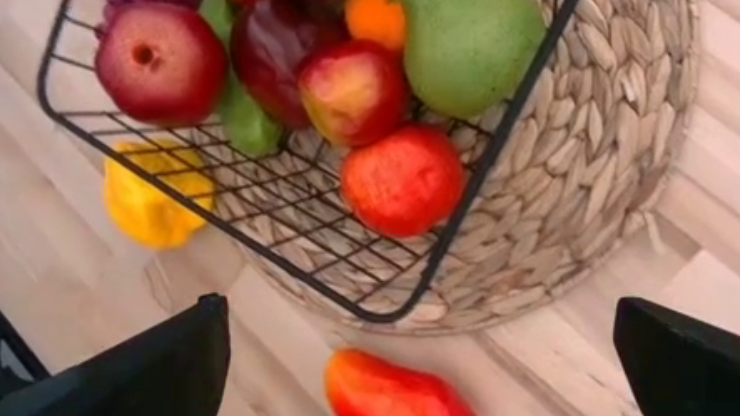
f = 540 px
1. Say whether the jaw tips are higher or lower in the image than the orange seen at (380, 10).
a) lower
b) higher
a)
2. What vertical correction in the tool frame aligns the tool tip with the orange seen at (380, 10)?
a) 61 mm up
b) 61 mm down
a)
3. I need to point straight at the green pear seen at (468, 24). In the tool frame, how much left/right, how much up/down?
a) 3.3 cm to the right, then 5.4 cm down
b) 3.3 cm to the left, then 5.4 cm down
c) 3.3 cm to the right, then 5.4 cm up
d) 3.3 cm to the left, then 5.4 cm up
c)
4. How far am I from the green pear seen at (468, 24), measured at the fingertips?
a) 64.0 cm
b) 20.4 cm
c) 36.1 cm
b)
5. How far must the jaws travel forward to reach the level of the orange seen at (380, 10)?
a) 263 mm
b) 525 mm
a)
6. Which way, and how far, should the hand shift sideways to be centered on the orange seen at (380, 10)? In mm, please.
12 mm to the left
